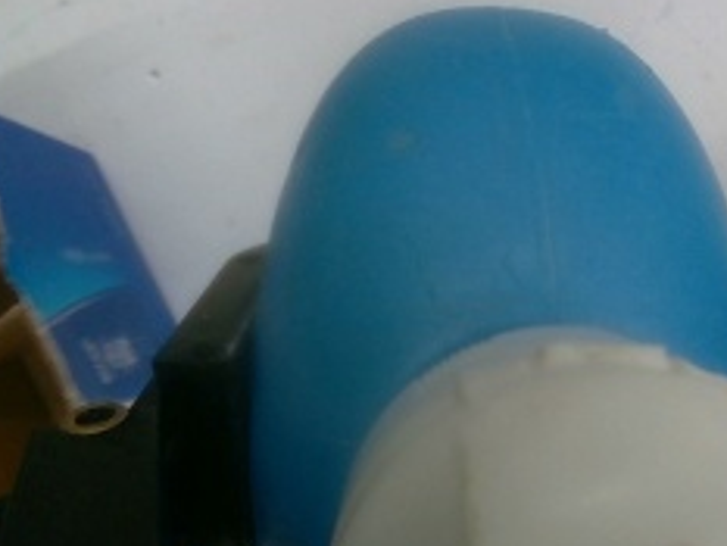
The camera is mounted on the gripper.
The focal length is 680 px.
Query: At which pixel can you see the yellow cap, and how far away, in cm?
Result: I can't answer that: there isn't a yellow cap in the photo.
Query: How far does the spot at pixel (600, 248) lie from the point of view of this shot? No need to be exact.
Result: 7 cm.
